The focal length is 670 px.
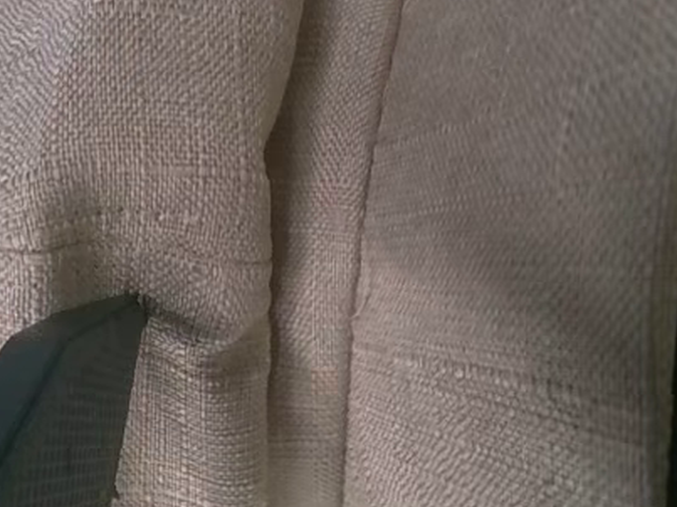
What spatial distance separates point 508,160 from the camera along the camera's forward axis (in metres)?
0.084

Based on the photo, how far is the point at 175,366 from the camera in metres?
0.100

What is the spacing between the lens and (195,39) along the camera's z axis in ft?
0.309

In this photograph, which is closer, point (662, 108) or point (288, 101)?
point (662, 108)

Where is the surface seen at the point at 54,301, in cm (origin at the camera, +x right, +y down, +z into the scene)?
(-4.1, 0.7, 9.3)

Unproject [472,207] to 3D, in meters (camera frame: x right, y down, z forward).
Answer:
(0.018, -0.006, 0.088)

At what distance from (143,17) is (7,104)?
0.077 ft

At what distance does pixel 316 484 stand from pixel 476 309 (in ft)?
0.178

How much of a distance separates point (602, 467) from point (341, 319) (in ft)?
0.170

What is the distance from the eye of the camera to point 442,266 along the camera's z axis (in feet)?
0.304

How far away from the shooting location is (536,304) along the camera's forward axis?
7.7 centimetres

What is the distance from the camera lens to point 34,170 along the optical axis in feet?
0.292

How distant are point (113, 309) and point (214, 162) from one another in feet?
0.085

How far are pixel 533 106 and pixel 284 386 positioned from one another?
63 mm

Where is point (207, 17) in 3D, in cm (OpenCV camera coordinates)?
(-1.9, -3.4, 9.5)

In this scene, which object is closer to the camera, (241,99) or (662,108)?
(662,108)

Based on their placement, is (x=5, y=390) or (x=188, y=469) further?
(x=188, y=469)

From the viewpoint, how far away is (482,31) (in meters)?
0.094

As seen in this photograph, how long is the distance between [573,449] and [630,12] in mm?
49

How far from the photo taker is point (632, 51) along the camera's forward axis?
0.074m

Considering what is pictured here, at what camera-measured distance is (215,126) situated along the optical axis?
0.097 meters
